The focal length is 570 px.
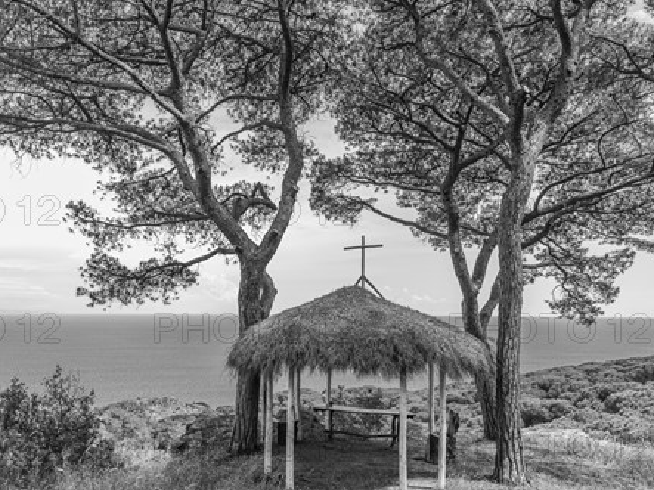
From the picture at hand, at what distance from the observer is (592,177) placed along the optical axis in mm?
12853

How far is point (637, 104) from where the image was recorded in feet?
37.1

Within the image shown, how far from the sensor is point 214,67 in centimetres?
1180

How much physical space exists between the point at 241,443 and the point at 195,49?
734 centimetres

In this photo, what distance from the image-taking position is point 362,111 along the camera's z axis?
12088 millimetres

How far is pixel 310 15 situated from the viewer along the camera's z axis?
35.5 ft

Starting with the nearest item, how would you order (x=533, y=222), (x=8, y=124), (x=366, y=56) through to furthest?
1. (x=8, y=124)
2. (x=366, y=56)
3. (x=533, y=222)

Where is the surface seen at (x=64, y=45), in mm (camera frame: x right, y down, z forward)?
(-4399, -3347, 9349)

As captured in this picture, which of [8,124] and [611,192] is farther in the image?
[611,192]

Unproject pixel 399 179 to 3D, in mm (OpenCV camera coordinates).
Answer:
(1687, -1542, 13502)

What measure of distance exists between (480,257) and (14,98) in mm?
9763

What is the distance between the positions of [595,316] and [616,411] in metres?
9.65

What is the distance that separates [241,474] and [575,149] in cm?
940

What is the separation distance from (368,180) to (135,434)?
7.66 metres

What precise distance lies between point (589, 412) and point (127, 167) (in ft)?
58.2

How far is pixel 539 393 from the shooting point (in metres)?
28.2

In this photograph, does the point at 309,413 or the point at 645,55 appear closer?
the point at 645,55

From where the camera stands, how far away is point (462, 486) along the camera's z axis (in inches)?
323

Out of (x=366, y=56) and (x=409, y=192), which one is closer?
(x=366, y=56)

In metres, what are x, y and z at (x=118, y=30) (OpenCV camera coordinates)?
(-3.85, -3.97, 10.37)

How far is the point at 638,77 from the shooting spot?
1046 cm

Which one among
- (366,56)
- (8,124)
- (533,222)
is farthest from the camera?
(533,222)

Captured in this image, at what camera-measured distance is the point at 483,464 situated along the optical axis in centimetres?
983
